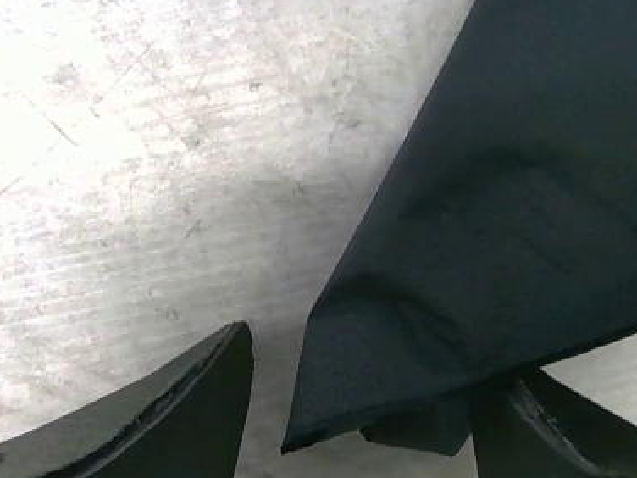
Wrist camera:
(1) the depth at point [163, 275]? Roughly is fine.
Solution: about 15 cm
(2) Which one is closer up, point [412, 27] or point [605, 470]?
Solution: point [605, 470]
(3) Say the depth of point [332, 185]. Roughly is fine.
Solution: about 15 cm
